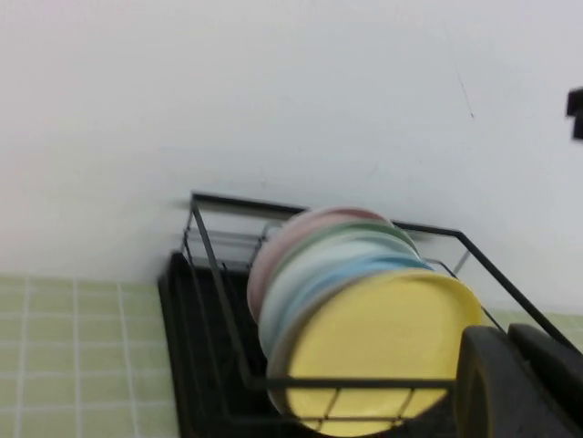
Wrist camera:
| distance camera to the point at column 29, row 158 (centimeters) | 60 |
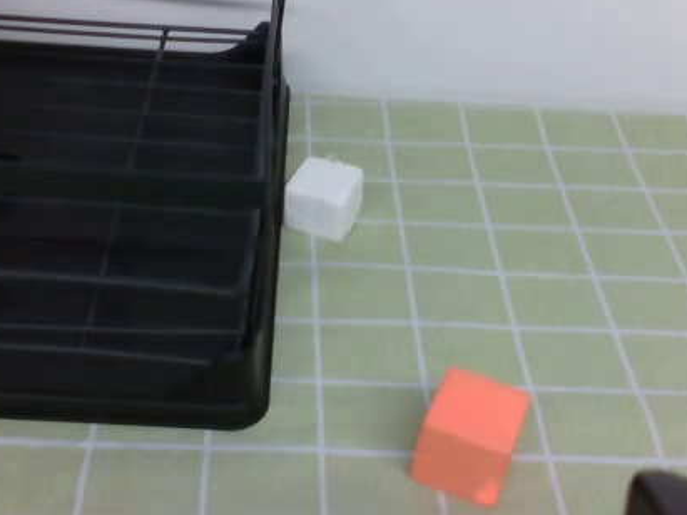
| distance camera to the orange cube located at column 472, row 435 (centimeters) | 42 |
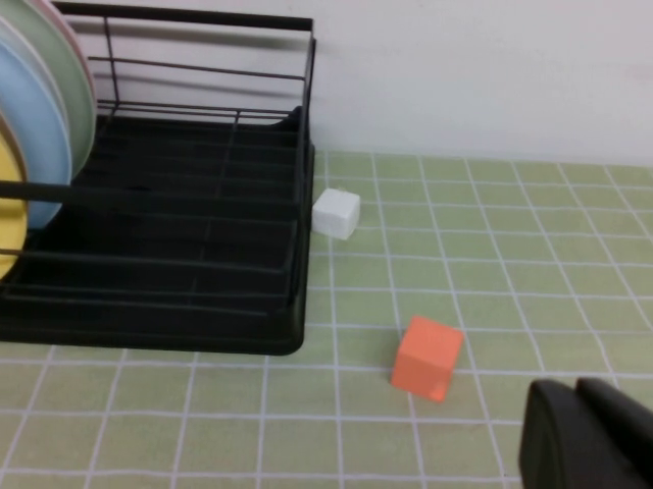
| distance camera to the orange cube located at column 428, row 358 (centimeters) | 41 |
